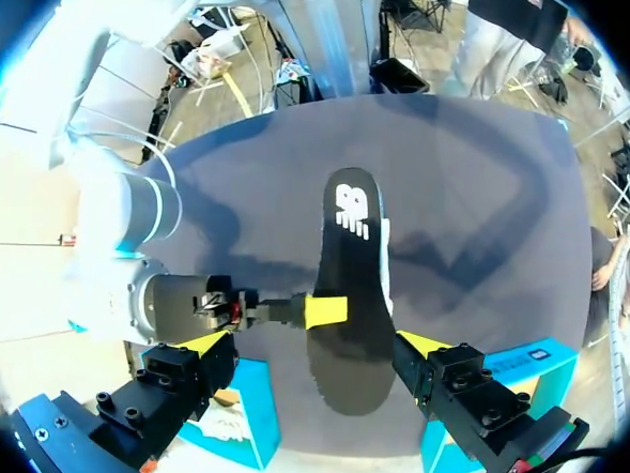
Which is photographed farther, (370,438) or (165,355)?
(370,438)

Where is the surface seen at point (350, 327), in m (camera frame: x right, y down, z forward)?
(0.032, 0.082, 0.191)

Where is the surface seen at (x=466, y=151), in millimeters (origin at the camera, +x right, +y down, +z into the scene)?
(349, -202, 411)

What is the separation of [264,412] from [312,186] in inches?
21.63

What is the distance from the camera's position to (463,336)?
0.381 metres

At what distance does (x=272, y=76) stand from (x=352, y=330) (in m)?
1.899

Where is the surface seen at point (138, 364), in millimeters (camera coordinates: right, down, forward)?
(-763, 534, 629)

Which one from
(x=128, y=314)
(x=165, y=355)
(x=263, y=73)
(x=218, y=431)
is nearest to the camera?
(x=165, y=355)

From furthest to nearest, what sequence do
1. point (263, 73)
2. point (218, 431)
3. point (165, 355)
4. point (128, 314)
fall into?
point (263, 73)
point (218, 431)
point (128, 314)
point (165, 355)

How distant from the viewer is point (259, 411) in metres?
0.394

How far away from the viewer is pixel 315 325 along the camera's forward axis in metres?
0.193

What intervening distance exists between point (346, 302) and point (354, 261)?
38 millimetres

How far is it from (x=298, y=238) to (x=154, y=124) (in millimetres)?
2398

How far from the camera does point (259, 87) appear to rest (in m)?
1.477

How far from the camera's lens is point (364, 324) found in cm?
19.0

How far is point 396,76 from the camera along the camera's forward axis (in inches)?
35.44

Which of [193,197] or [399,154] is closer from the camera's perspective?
[399,154]

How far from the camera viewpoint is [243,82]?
60.27 inches

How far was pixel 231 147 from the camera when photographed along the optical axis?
1.826 ft

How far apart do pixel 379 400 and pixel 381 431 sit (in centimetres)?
41.1

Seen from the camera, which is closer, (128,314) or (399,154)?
(128,314)

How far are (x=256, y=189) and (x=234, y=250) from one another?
15.7cm

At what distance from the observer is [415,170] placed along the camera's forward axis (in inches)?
17.32
